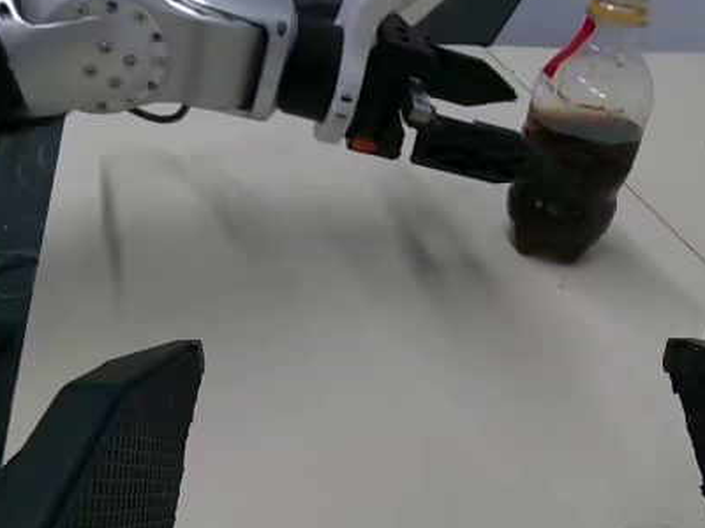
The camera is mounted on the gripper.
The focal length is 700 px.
Query: Distance of the surface at (x=670, y=205) from camera < 100 cm? Reply YES or NO.
Result: YES
Query: the surface at (x=571, y=208) vs the surface at (x=155, y=27), which is further away
Result: The surface at (x=571, y=208)
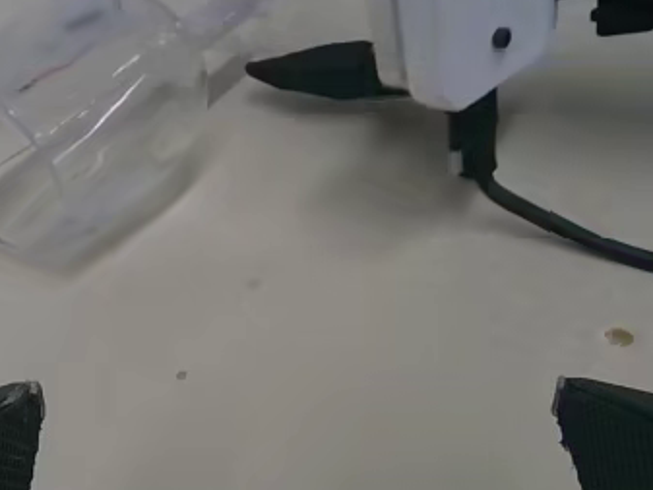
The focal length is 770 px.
Query: Distance of the surface at (x=479, y=295) from camera < 10 cm? Reply YES or NO.
Result: NO
Query: the surface at (x=72, y=275) vs the surface at (x=574, y=146), which is further away
Result: The surface at (x=574, y=146)
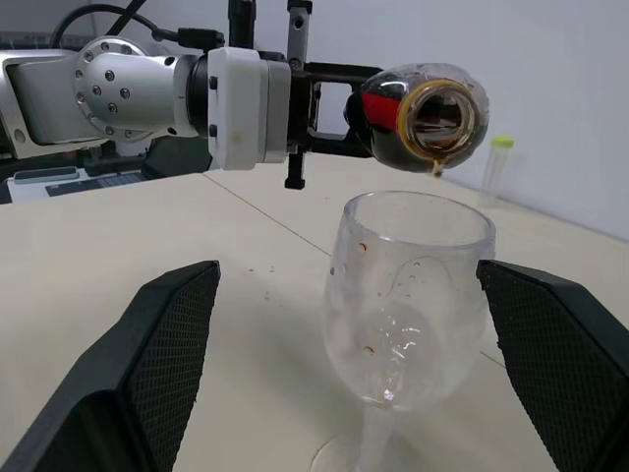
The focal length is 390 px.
Query: Distance of the surface at (x=24, y=394) from camera < 60 cm? Reply YES or NO.
Result: YES
Query: the surface at (x=599, y=381) vs the surface at (x=50, y=83), which is further away
Result: The surface at (x=50, y=83)
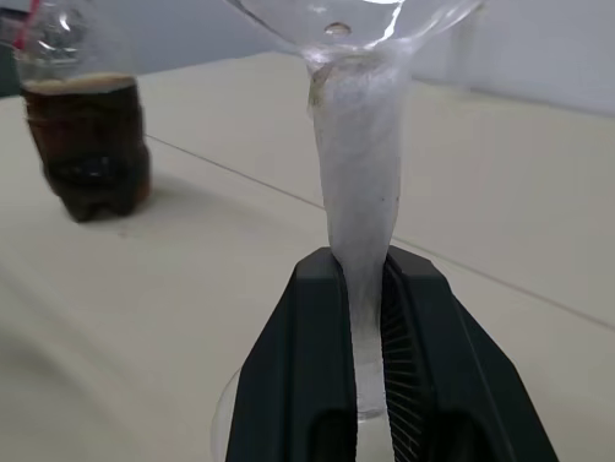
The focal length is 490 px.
Query: Distance of the surface at (x=381, y=302) from camera < 4 cm? Reply YES or NO.
Result: NO
Query: the surface at (x=32, y=353) vs the surface at (x=303, y=293), which is further away
Result: The surface at (x=32, y=353)
